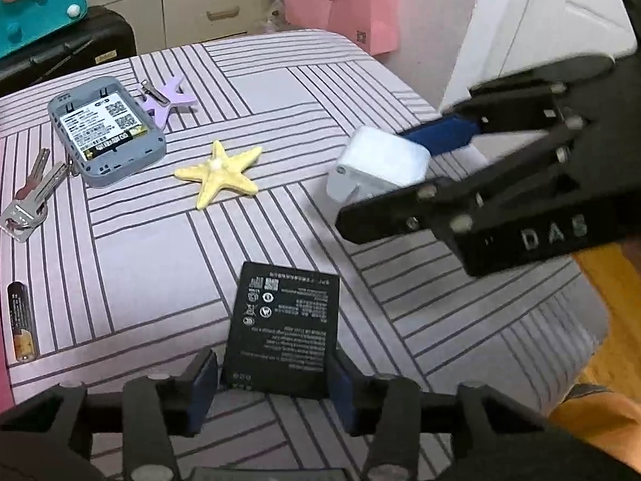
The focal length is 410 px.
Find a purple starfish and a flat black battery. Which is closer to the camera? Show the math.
Purple starfish: at (167, 95), depth ~ 26.9 cm
Flat black battery: at (282, 327), depth ~ 18.0 cm
Compare the depths: 18.0 < 26.9
Answer: flat black battery
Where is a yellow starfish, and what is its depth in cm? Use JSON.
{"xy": [219, 174], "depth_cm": 22.8}
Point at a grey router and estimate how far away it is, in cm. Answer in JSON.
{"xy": [105, 129], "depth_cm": 24.7}
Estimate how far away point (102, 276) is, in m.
0.20
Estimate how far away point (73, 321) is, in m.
0.18
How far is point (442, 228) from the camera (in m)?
0.13
